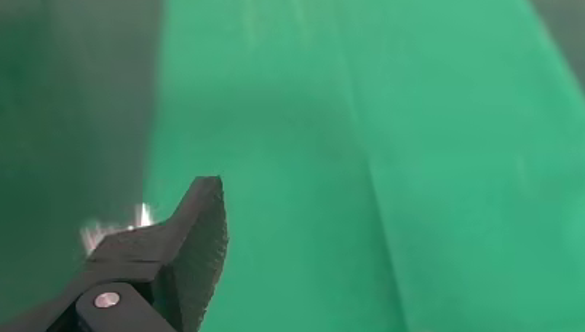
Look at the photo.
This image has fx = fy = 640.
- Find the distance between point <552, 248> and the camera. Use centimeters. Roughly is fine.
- 63 centimeters
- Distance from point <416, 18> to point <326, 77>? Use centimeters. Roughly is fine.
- 18 centimeters
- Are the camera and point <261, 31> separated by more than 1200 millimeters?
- no
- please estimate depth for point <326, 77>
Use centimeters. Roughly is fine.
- 83 centimeters
